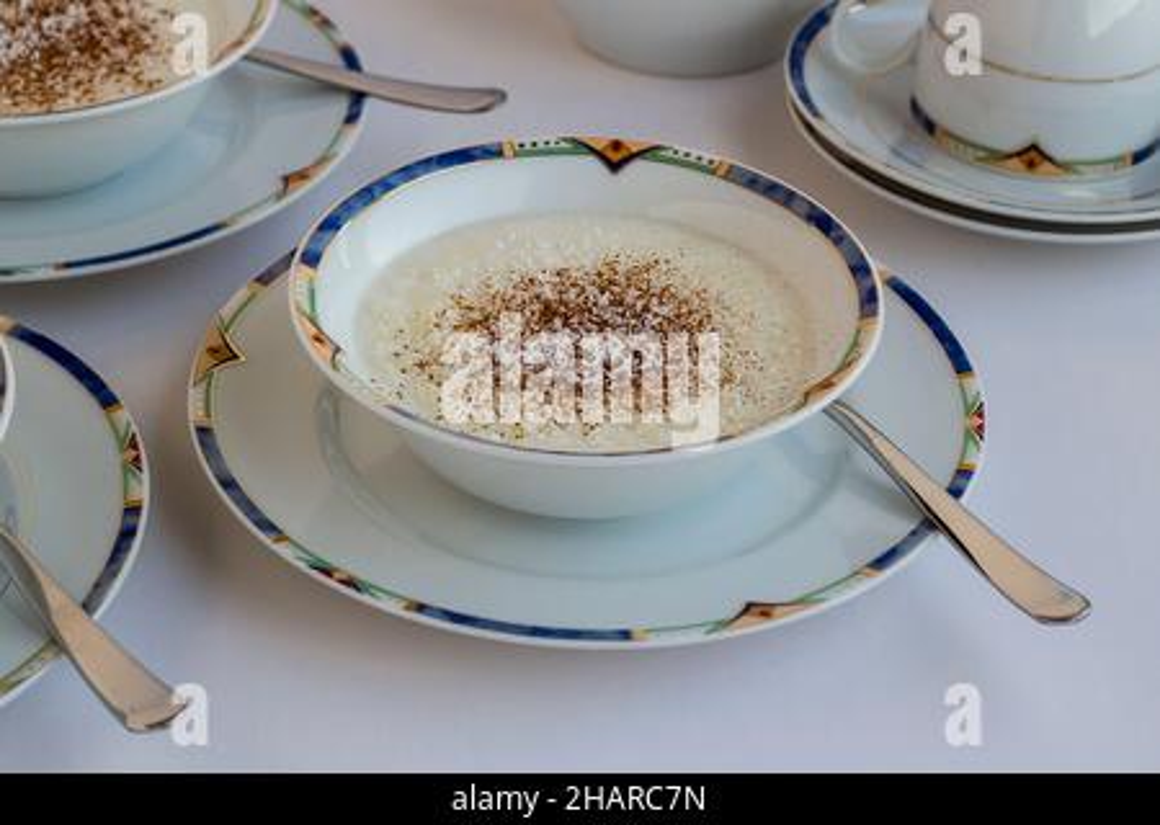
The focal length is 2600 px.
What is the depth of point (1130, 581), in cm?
63.1
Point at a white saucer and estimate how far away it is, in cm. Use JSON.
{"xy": [570, 563], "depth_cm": 61.4}
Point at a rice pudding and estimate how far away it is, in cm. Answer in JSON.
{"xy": [578, 313], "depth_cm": 65.8}
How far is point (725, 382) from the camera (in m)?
0.636
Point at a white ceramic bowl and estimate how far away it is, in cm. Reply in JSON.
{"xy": [591, 192], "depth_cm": 69.6}
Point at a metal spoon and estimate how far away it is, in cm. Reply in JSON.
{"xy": [967, 529], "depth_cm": 61.1}
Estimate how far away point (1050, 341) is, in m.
0.711
